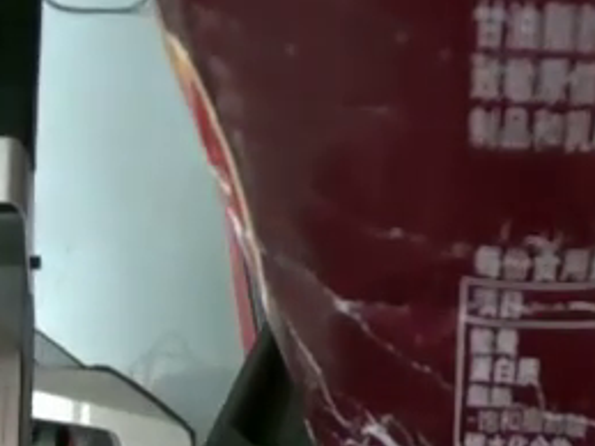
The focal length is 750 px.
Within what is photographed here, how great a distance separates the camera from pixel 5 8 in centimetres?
55.2

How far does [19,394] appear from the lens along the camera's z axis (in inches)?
17.91

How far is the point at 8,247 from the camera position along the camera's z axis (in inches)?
19.57

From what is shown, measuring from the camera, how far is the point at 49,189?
1409 millimetres

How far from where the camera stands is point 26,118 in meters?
0.525

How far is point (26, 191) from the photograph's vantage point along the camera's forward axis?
0.505m

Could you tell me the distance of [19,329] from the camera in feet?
1.567
